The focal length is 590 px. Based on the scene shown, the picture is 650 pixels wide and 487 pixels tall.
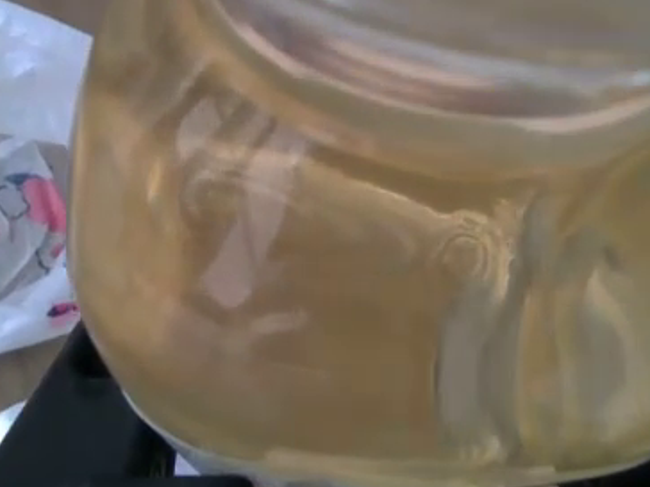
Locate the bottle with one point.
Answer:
(440, 247)

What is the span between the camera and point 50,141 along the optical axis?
0.394m

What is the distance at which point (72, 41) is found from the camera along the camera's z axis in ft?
1.224

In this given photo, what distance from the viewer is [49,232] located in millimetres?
366

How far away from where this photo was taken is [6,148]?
37.7 cm

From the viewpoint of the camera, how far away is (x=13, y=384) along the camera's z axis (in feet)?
0.955

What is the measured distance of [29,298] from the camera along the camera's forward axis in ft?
0.879
